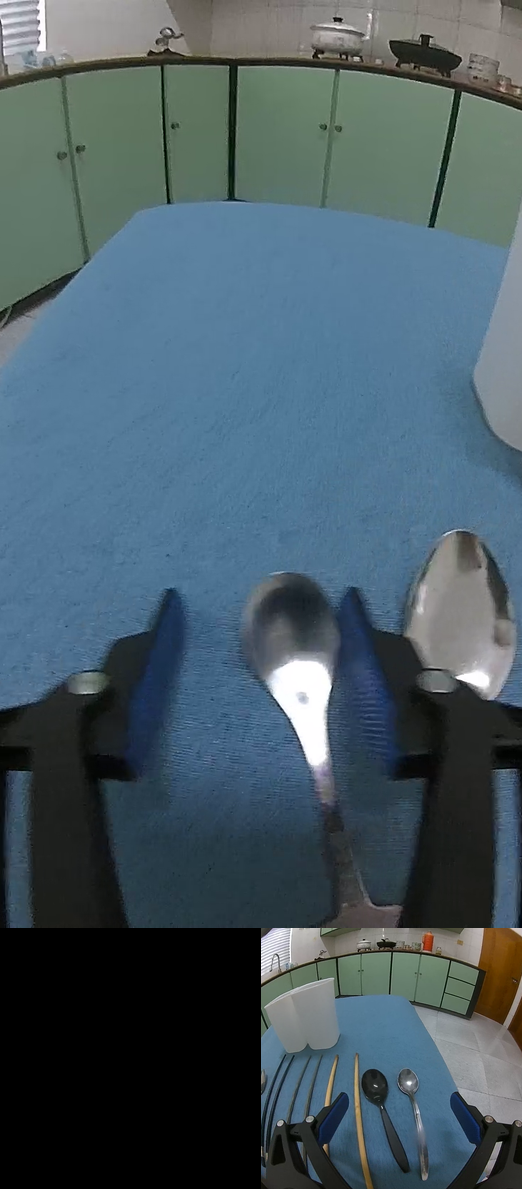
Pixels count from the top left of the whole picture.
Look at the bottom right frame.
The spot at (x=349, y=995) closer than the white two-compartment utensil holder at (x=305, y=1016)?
Nope.

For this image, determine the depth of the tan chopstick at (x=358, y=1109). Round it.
Estimated at 14 cm.

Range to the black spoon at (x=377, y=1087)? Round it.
It's roughly 15 cm from the lens.

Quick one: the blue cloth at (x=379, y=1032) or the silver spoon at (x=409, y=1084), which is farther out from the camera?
The blue cloth lies farther out.

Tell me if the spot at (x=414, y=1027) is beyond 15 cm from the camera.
Yep.

